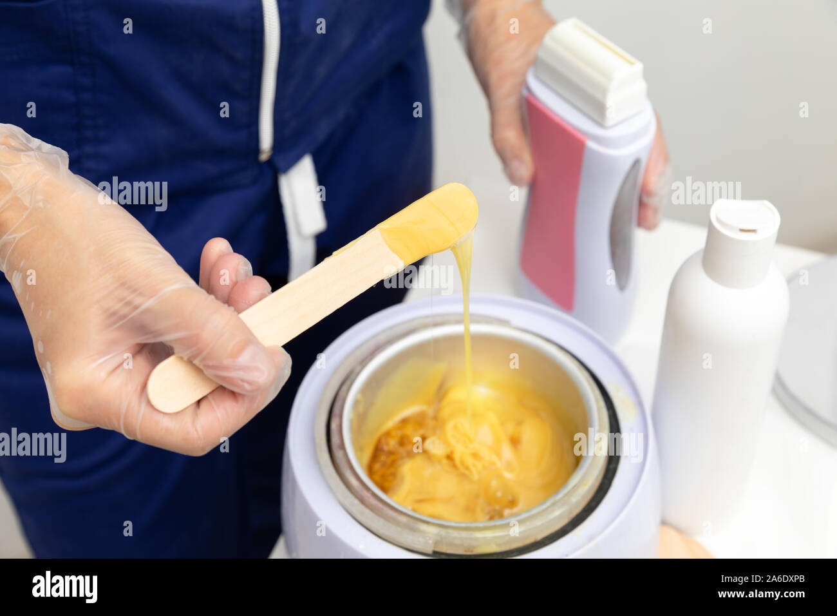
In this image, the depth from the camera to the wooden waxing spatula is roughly 0.503 m.
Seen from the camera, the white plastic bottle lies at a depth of 0.517 m.
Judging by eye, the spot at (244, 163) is 0.670 m from the camera.
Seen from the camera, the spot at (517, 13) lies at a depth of 0.749 m.
